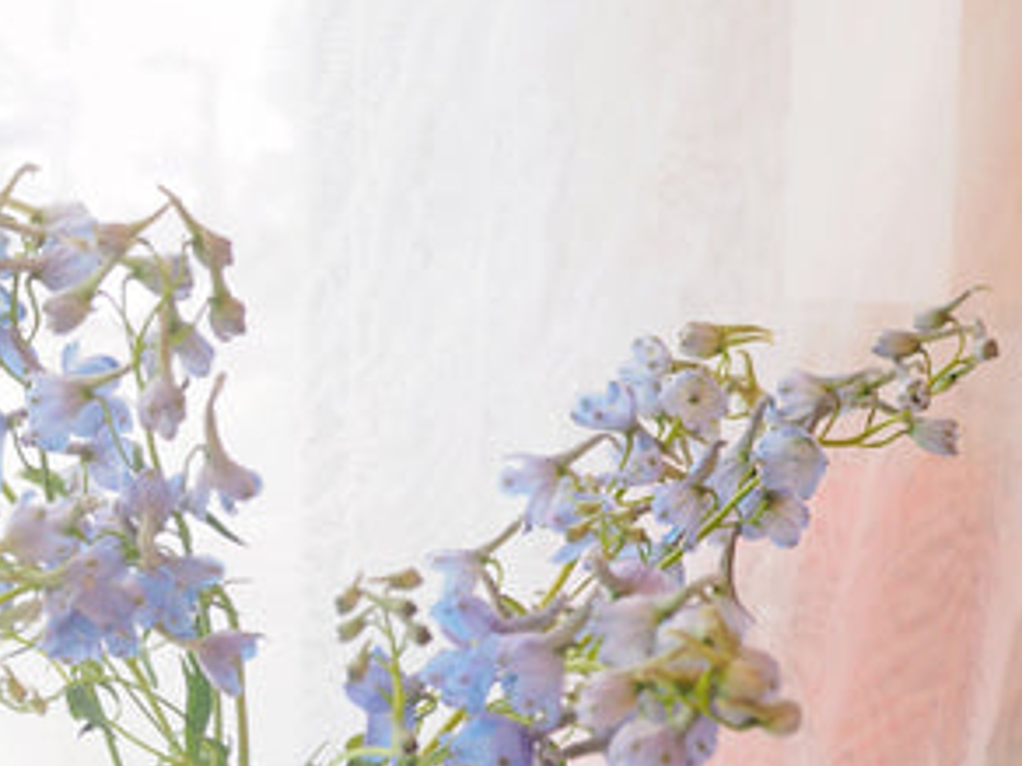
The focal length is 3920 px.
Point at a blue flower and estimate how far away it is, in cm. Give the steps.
Pixel: (218, 470)
Endpoints: (218, 379), (225, 512)
Span in the image = sqrt((225 - 218)^2 + (512 - 379)^2) = 133 px
True span ≈ 3.8 cm
Distance = focal length * true span / span in the image = 3920 * 3.8 / 133 = 112.0 cm
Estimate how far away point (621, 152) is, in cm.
148.4
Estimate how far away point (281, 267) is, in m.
1.472
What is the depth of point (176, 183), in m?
1.447
